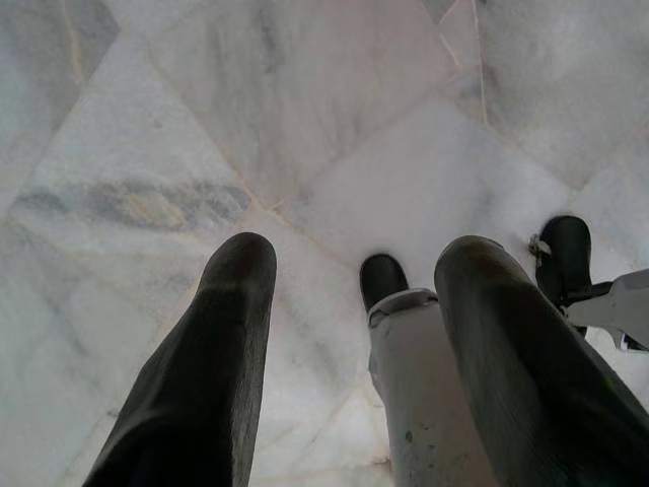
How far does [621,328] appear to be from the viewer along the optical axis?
45.2 centimetres

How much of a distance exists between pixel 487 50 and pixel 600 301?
38.6 centimetres

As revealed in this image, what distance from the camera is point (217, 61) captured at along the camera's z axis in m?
0.628

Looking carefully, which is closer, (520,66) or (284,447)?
(520,66)

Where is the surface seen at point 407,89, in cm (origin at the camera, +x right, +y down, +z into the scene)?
(12.4, -23.0, 61.3)

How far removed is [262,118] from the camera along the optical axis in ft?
2.071

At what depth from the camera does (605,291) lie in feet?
1.628

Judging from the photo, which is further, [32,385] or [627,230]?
[32,385]

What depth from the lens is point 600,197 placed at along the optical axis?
2.017ft

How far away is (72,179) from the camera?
26.06 inches

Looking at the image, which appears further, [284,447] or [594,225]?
[284,447]

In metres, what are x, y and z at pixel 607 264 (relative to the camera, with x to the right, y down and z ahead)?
(0.435, 0.032, 0.623)

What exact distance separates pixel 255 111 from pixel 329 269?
0.270 metres

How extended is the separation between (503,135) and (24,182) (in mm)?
763

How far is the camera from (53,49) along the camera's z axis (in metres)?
0.642

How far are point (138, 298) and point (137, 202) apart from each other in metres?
0.157

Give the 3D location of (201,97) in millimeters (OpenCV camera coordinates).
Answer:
(-191, -225, 635)

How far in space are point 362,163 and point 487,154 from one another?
188mm

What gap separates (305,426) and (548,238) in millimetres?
483

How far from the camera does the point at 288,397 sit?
2.195ft

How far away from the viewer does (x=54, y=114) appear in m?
0.654
